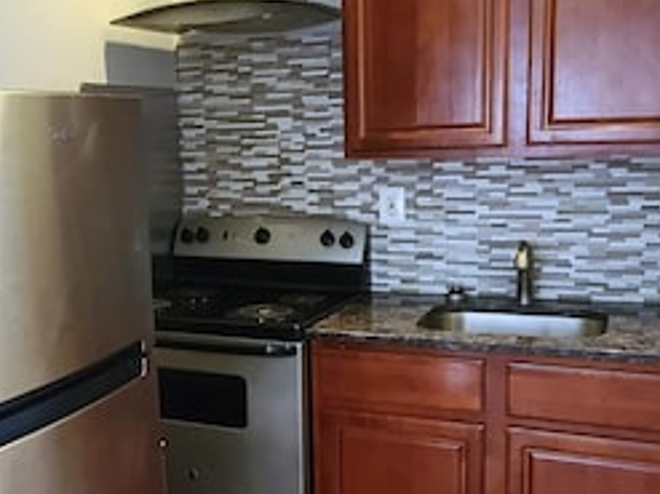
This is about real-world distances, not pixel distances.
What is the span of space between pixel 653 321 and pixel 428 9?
42.7 inches

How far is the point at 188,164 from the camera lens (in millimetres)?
2879

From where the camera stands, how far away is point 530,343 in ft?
7.30

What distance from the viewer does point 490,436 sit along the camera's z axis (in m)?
2.28

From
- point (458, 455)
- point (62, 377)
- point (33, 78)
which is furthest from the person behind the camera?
point (458, 455)

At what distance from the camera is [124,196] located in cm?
167

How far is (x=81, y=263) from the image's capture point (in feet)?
5.02

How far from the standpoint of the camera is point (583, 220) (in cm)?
261

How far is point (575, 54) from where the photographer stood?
7.30 ft

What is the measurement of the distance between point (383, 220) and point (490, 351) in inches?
26.9

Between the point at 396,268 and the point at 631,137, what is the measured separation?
2.82 ft

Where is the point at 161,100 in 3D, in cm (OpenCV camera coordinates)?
(-63, -55, 272)

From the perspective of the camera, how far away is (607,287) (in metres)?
2.64

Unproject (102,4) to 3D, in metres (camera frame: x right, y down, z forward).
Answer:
(-0.74, -0.80, 2.29)

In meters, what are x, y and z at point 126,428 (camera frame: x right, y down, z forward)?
(-0.48, 0.43, 1.75)

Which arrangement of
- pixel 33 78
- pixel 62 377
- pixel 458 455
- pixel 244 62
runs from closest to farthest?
pixel 62 377, pixel 33 78, pixel 458 455, pixel 244 62

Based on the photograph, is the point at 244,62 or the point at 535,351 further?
the point at 244,62

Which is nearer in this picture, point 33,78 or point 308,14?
point 33,78

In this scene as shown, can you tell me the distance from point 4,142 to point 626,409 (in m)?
1.69

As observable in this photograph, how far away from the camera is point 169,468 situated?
95.5 inches

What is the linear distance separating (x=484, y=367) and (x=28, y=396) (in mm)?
1290

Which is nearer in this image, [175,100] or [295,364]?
[295,364]

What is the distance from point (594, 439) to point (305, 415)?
2.43 ft
